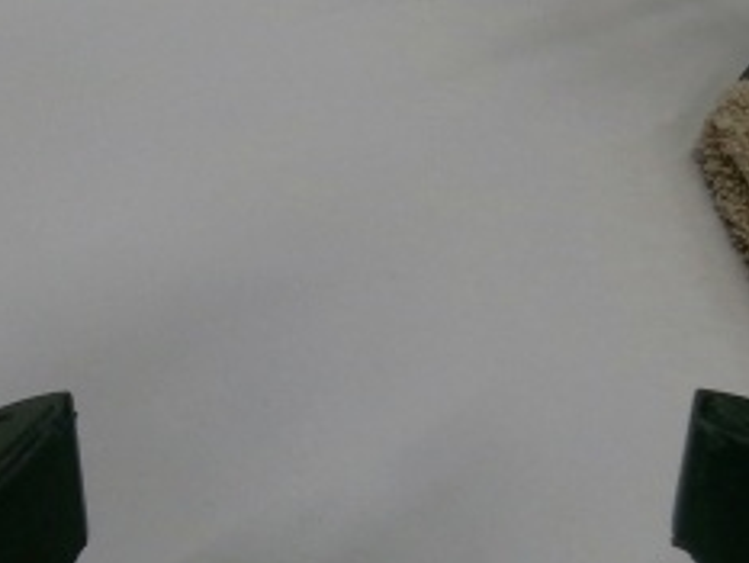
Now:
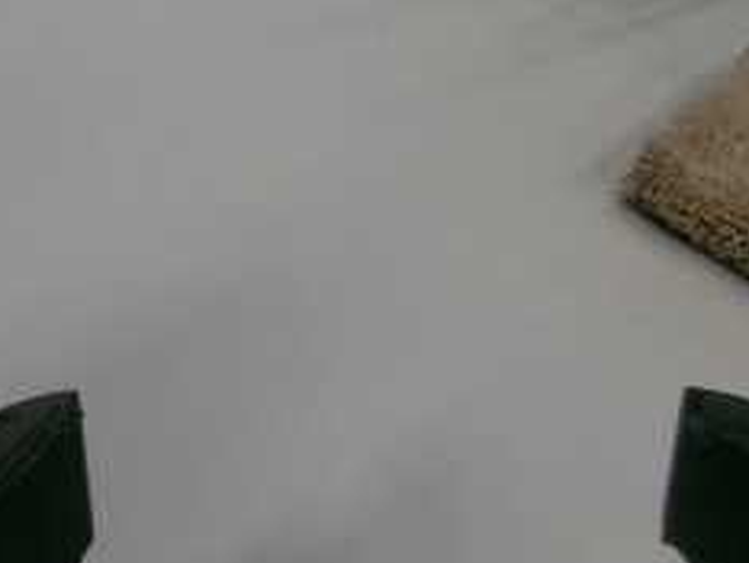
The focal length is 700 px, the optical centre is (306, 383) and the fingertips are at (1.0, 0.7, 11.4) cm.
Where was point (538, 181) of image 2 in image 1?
[608, 140]
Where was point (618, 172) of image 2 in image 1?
[695, 127]
